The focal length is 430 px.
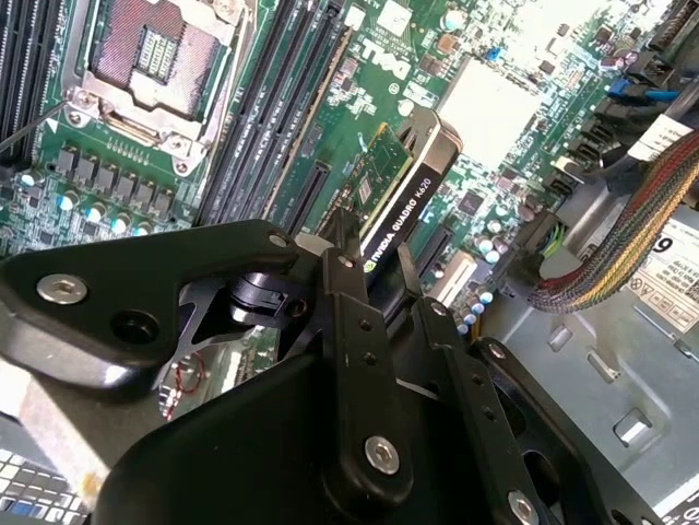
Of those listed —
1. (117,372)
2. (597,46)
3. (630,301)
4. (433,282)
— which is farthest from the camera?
(433,282)

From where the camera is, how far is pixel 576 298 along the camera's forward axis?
18.9 centimetres

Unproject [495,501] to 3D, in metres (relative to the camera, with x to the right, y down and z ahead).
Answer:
(0.022, 0.036, 0.065)

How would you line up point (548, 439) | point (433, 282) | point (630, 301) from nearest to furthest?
1. point (548, 439)
2. point (630, 301)
3. point (433, 282)

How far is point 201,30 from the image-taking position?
0.20 m

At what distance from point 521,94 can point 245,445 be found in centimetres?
21.9

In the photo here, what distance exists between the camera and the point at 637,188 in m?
0.18

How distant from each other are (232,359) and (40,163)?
0.496 feet

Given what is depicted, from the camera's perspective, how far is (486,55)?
21.5 centimetres

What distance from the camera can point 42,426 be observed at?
61 mm

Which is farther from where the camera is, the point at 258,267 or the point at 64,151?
the point at 64,151

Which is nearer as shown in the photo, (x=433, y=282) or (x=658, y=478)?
(x=658, y=478)

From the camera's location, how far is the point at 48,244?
250 millimetres

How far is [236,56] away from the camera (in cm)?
20.8

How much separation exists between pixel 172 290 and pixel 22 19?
20.4cm

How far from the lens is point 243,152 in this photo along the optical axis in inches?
9.06

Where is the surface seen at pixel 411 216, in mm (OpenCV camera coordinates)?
(21, -15, 144)

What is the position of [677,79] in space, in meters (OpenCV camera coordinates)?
(0.161, -0.089, 0.209)

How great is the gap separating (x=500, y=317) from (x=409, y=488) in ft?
0.75

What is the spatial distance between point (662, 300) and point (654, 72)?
119 millimetres

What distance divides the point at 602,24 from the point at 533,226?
0.11 meters

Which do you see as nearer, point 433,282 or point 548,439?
point 548,439

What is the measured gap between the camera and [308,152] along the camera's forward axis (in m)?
0.23
